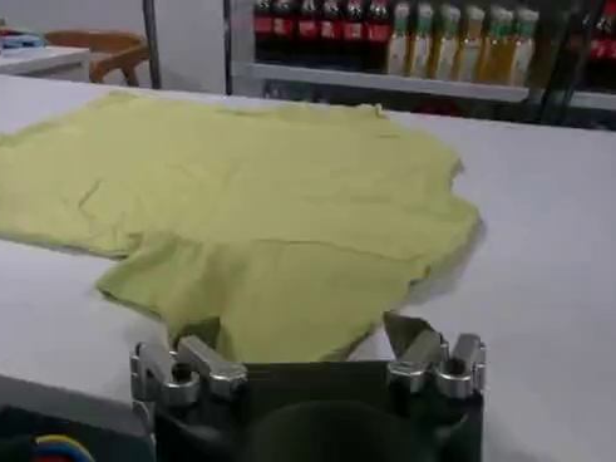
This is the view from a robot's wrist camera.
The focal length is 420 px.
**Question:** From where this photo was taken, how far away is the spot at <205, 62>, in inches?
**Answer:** 78.1 in.

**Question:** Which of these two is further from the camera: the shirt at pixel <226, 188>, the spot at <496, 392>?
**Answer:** The shirt at pixel <226, 188>.

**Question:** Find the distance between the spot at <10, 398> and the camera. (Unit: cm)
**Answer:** 20.0 cm.

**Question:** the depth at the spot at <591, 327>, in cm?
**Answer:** 25.4 cm.

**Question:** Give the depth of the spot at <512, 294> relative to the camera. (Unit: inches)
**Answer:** 10.9 in.

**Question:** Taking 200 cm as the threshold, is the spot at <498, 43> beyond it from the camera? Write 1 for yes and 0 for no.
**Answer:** 0

